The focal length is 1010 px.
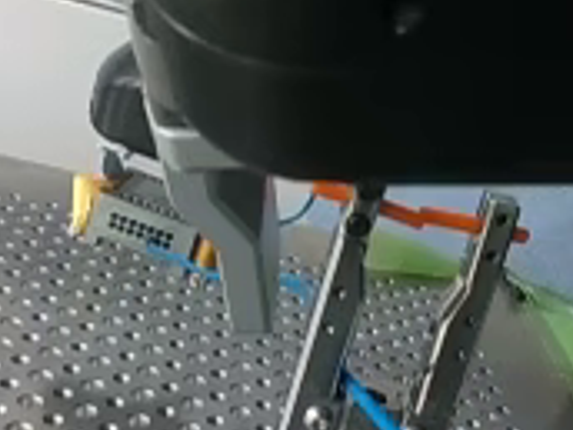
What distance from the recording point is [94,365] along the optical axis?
43.4cm

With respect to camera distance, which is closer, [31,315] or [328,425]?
[328,425]

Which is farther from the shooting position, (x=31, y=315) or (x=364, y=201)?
(x=31, y=315)

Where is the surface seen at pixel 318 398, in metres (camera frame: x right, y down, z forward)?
(0.006, 0.034, 0.187)

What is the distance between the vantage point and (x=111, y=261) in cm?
53.5

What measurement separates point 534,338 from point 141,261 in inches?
9.01

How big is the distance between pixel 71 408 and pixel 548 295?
0.373m

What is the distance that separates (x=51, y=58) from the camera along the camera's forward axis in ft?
3.542

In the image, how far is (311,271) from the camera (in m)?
0.588

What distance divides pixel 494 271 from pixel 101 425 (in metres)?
0.243

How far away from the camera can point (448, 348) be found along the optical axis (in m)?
0.184

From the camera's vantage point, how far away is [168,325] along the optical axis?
1.571 ft

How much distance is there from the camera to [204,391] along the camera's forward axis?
428 mm

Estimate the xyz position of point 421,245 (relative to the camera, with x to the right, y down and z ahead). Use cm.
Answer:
(8.9, 2.0, 66.4)

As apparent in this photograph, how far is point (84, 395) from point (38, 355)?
0.034m

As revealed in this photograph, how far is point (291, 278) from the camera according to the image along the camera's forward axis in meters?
0.569

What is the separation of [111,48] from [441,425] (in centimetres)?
93.5

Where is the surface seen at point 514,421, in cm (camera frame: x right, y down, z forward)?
(10.9, 9.9, 47.3)

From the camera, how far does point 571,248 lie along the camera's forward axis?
769 mm
